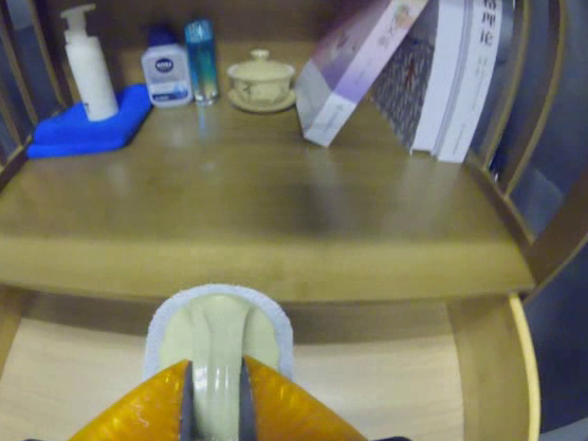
**depth of the drawer at (x=38, y=370)**
It's 23.6 cm away.

**Is the camera more than 6 cm away from the pale brush at (x=218, y=338)?**
Yes.

**Estimate the camera's range to the table at (x=239, y=212).**
About 27.2 cm.

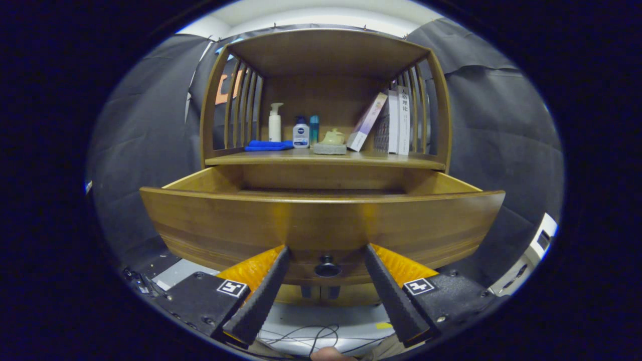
**depth of the worktop at (x=326, y=159)**
It's 29.0 cm away.

**Is the camera more than 30 cm away from pixel (x=271, y=213)?**
No.

**Estimate the camera's range to pixel (x=310, y=125).**
About 55.9 cm.

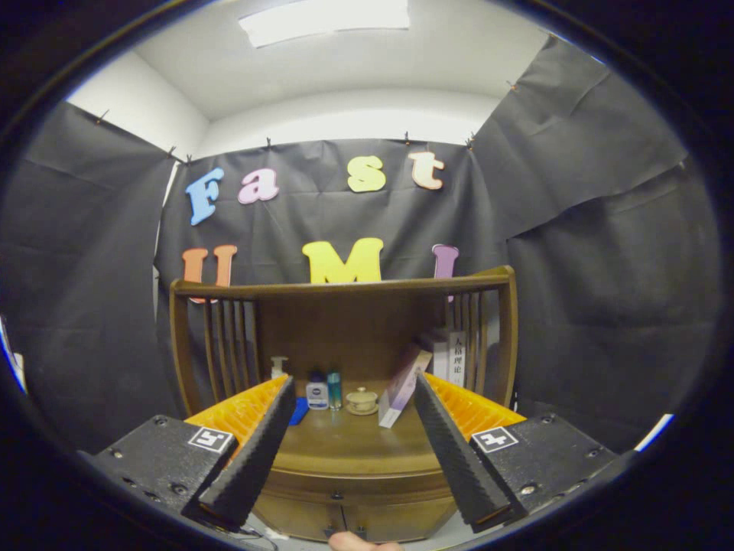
**depth of the white book at (x=453, y=357)**
It's 45.7 cm away.

**Is the camera more than 100 cm away from the pump bottle at (x=278, y=366)?**
No.

**Estimate the camera's range to the slim teal bottle at (x=335, y=389).**
About 58.8 cm.

